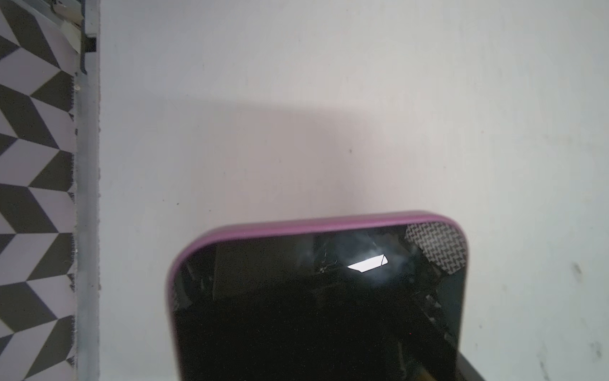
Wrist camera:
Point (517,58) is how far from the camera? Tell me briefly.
Roughly 0.105 m.

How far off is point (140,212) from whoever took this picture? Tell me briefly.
0.123 m, roughly.

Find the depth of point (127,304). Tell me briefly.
I'd say 0.119 m.

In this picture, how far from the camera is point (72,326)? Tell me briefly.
0.176 m, roughly.

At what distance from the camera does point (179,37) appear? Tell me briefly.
The depth is 0.131 m.

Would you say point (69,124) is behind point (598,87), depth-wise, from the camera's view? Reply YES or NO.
YES

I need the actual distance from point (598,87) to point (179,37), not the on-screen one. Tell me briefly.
Around 0.199 m, point to point.

